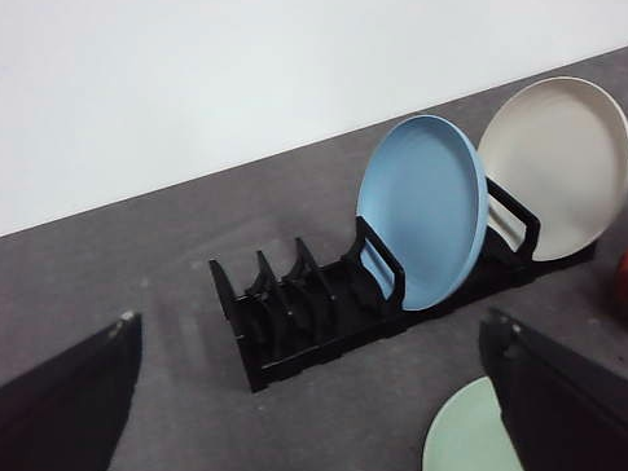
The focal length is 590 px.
the green plate @ (471, 458) distance to camera: 0.501 metres
the beige plate @ (562, 166) distance to camera: 0.642 metres
the blue plate @ (422, 212) distance to camera: 0.629 metres
point (260, 365) distance to camera: 0.578 metres
the plate rack @ (303, 315) distance to camera: 0.626 metres
point (249, 12) distance to camera: 0.794 metres
measured depth of point (257, 443): 0.540 metres
distance the beige plate @ (562, 166) to the blue plate @ (422, 212): 0.164 metres
